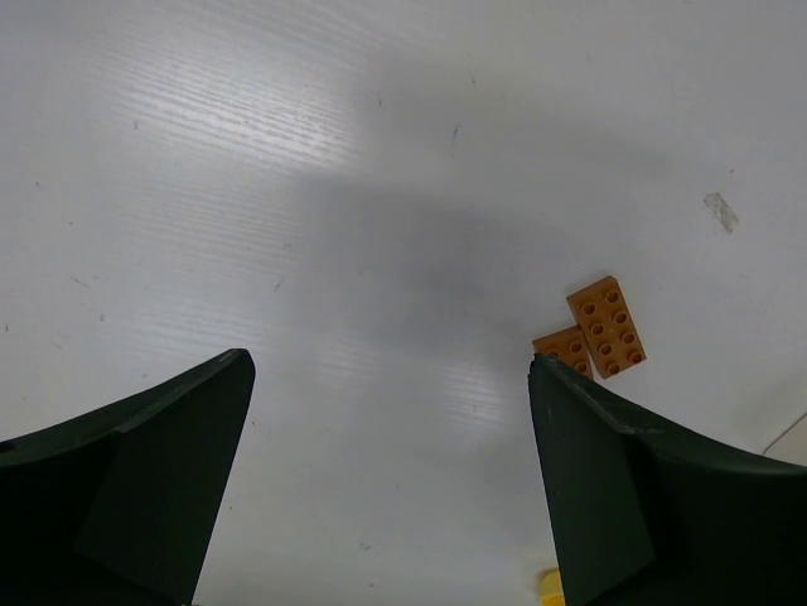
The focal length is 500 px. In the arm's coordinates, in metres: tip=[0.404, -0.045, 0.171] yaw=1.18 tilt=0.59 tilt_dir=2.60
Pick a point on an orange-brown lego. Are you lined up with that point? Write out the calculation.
Orange-brown lego: at (598, 306)
Where the gripper would land: (370, 258)
Gap right in the image ≈ 0.142 m
Gap up in the image ≈ -0.030 m
Image right, in the arm's axes = (cos(yaw), sin(yaw)) = (cos(1.18), sin(1.18)) = (0.381, 0.925)
Image up, in the arm's axes = (-sin(yaw), cos(yaw)) = (-0.925, 0.381)
Move = gap right × image right + gap up × image up = 0.142 × (0.381, 0.925) + (-0.030) × (-0.925, 0.381) = (0.082, 0.120) m
Target = tip + move = (0.404, -0.045) + (0.082, 0.120) = (0.486, 0.075) m
Length of the move = √(0.082² + 0.120²) = 0.145 m
Lined up (within 0.02 m)? 0.145 ≥ 0.02, so no
